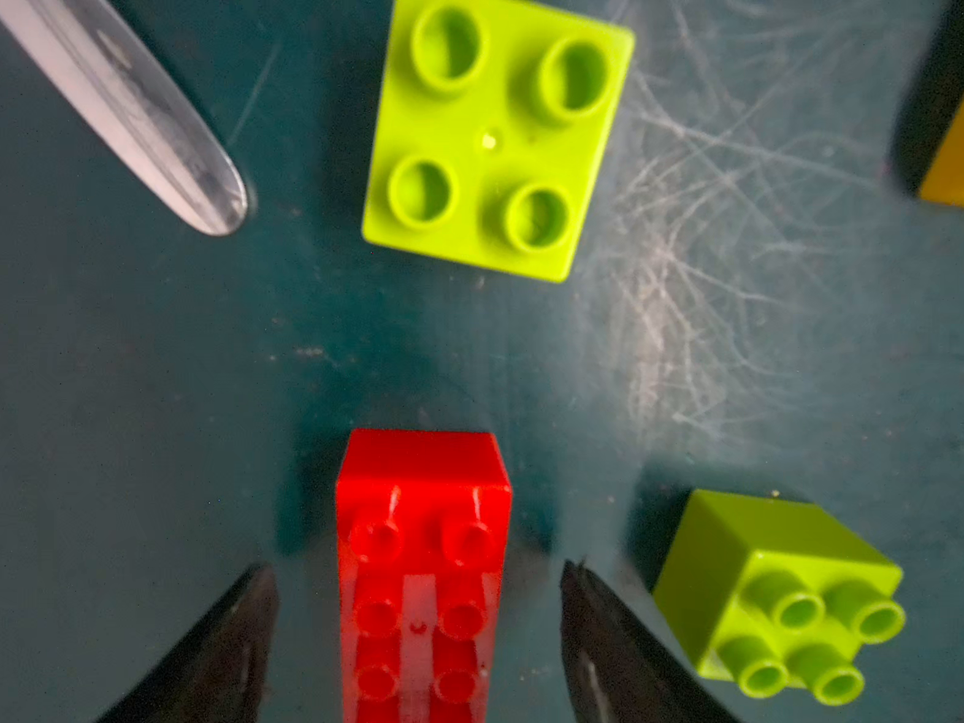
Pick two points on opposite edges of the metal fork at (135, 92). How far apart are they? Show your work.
Physical size ≈ 1.6 cm
Opposite edges: (92, 129), (164, 69)
Apparent size = √((164 − 92)² + (129 − 69)²) = 94 px
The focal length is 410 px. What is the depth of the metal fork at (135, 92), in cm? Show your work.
Depth = focal length × physical size / apparent size = 410 × 1.6 / 94 = 7.0 cm
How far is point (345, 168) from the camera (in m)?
0.08
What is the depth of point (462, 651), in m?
0.08
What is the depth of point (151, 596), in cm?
10.5
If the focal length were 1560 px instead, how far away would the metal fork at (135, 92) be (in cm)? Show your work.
Depth = focal length × physical size / apparent size = 1560 × 1.6 / 94 = 26.6 cm
